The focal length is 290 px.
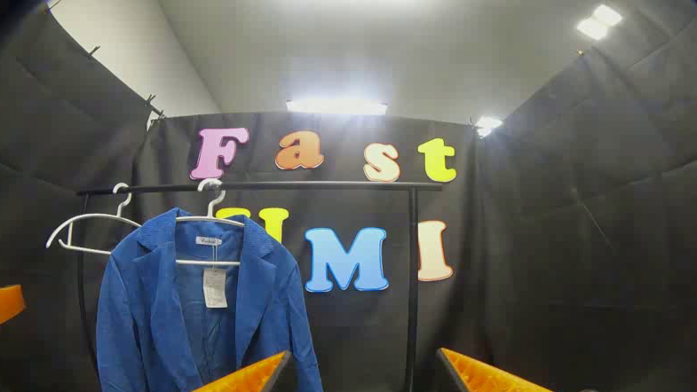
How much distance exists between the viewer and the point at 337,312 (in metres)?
1.044

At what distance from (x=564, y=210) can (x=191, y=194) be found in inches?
58.62

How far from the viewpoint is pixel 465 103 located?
2.921 meters

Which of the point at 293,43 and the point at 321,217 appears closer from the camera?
the point at 321,217

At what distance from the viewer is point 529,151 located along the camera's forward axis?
3.169 ft

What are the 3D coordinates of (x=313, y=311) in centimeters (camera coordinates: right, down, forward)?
(-14.3, 51.5, 103.6)

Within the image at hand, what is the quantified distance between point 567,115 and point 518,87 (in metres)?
2.300

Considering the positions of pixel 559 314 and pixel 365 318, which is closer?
pixel 559 314

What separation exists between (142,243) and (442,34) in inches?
104.96

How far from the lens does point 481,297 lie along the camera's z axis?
1046 millimetres

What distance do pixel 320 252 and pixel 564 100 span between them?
119.5 centimetres

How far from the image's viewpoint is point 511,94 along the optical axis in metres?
2.639

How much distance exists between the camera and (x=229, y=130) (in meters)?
1.339

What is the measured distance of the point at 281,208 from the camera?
3.966 ft

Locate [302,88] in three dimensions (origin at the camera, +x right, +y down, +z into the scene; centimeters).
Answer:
(-50.1, -131.7, 282.9)

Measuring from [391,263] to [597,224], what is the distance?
817mm

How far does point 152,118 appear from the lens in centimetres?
133.9

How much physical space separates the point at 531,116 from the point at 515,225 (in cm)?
52.5

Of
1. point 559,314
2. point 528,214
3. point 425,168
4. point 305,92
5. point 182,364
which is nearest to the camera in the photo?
point 182,364

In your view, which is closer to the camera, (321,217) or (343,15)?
(321,217)

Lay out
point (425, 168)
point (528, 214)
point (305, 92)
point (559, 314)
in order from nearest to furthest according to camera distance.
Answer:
1. point (559, 314)
2. point (528, 214)
3. point (425, 168)
4. point (305, 92)

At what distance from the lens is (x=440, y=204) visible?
4.115 ft

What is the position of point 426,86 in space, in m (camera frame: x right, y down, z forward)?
(0.799, -1.342, 2.746)
